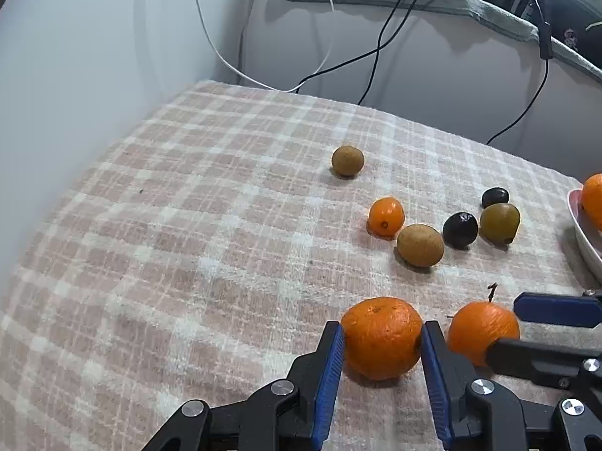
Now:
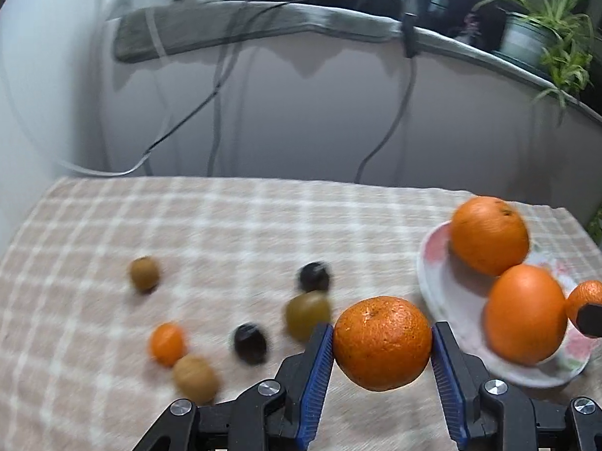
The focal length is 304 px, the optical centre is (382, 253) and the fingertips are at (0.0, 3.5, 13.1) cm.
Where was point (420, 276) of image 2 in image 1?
[571, 215]
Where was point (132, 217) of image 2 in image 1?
[313, 120]
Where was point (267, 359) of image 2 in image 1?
[469, 248]
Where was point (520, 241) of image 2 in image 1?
out of view
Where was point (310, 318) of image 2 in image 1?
[507, 222]
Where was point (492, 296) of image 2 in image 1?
out of view
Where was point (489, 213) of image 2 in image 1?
out of view
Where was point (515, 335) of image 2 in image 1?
out of view
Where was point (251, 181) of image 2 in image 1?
[419, 124]
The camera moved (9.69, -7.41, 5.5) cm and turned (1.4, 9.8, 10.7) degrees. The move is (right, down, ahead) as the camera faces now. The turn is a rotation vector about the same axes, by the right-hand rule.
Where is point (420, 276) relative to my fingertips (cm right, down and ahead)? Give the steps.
In image 1: (571, 215)
Lens distortion: too large to triangulate
Depth ~ 21.7 cm
Right of the camera = (x - centre x) * depth / focal length = (420 - 382) * 21.7 / 304 = 2.7 cm
Down from the camera = (y - centre y) * depth / focal length = (276 - 253) * 21.7 / 304 = 1.6 cm
From the fingertips = (right, down, depth) - fingertips = (2.7, 1.6, 21.7) - (0.0, 3.5, 13.1) = (2.7, -1.9, 8.6) cm
Is that point where the fingertips would close? no
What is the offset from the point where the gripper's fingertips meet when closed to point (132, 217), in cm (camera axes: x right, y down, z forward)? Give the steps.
In image 1: (313, 120)
Lens distortion: too large to triangulate
Depth ~ 21.5 cm
Right of the camera ~ -23.8 cm
Down from the camera ~ -3.4 cm
From the fingertips = (right, down, depth) - fingertips = (-23.8, -3.4, 21.5) - (0.0, 3.5, 13.1) = (-23.8, -6.9, 8.4) cm
Is that point where the fingertips would close? no
